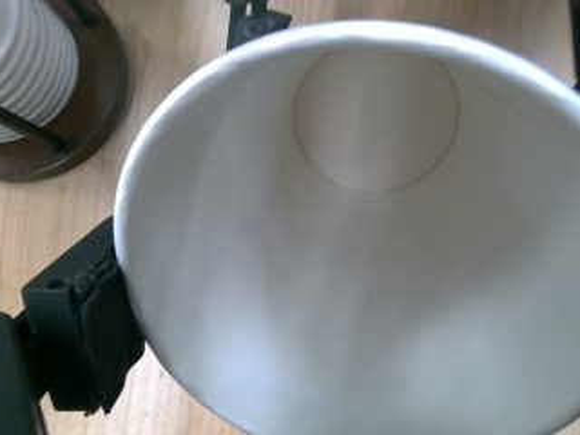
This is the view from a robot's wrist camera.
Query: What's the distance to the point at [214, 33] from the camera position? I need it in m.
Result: 0.209 meters.
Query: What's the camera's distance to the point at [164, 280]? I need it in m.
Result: 0.072 meters.
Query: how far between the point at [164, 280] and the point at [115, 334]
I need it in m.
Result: 0.012 meters.
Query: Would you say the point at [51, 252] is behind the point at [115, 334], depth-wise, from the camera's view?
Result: Yes.
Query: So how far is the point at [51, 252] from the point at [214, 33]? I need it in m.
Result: 0.140 meters.
